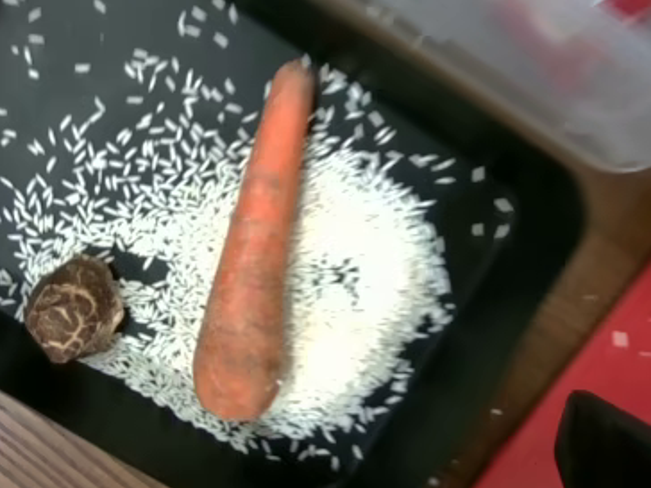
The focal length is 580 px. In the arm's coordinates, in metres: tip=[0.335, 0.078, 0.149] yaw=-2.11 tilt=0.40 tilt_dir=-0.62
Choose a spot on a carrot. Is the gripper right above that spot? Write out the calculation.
Carrot: at (240, 351)
Going straight down, the gripper lands at: (265, 282)
Offset right in the picture ~ -0.009 m
Offset up in the picture ~ -0.025 m
Picture right, in the arm's axes = (cos(yaw), sin(yaw)) = (cos(-2.11), sin(-2.11)) = (-0.513, -0.858)
Picture up, in the arm's axes = (-sin(yaw), cos(yaw)) = (0.858, -0.513)
Move = offset right * picture right + offset up * picture up = -0.009 * (-0.513, -0.858) + (-0.025) * (0.858, -0.513) = (-0.017, 0.021) m
Goal = tip + move = (0.335, 0.078) + (-0.017, 0.021) = (0.318, 0.099) m
Length of the move = sqrt((-0.017)**2 + 0.021**2) = 0.027 m
Lined up (within 0.02 m)? 0.027 >= 0.02, so no
